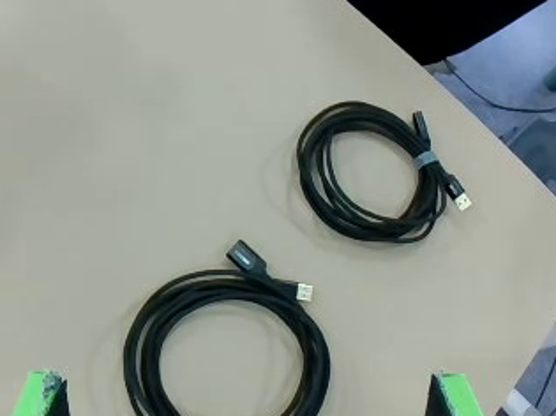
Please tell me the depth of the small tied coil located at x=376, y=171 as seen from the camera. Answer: 57 cm.
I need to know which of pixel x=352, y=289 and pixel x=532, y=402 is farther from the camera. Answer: Pixel x=532, y=402.
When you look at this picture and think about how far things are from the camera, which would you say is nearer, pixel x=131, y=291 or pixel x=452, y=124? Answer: Pixel x=131, y=291.
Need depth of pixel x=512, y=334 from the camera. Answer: 55 cm.
